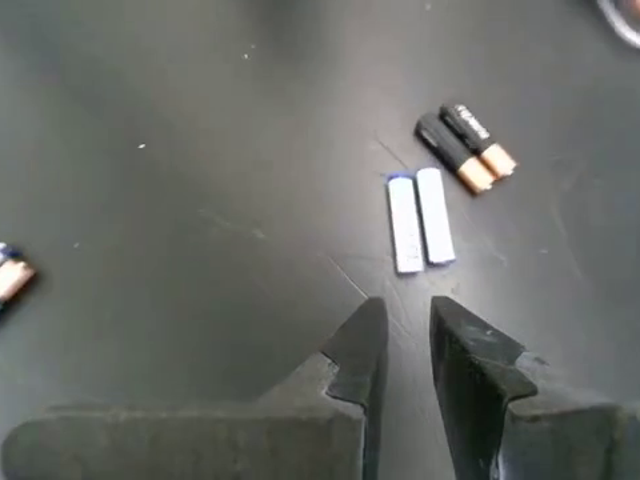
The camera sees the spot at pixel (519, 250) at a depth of 18.8 cm.
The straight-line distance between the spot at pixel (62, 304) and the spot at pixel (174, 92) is 10.9 cm.
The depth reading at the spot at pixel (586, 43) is 21.1 cm.
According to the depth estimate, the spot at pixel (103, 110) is 21.7 cm from the camera.
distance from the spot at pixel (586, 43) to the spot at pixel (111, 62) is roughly 24.0 cm
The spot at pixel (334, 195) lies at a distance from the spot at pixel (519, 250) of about 8.8 cm.
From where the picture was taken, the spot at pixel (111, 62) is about 22.3 cm away.
